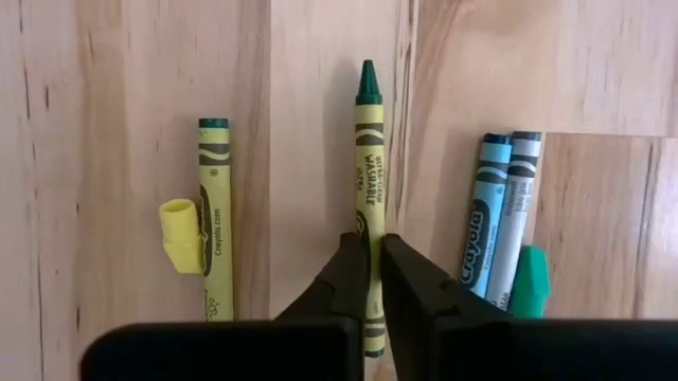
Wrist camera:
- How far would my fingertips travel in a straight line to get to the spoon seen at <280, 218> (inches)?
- Not visible.
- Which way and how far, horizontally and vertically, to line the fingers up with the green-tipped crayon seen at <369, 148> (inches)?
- Left by 0.2 inches, up by 1.3 inches.
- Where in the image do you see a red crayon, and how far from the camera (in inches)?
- Not in the image.
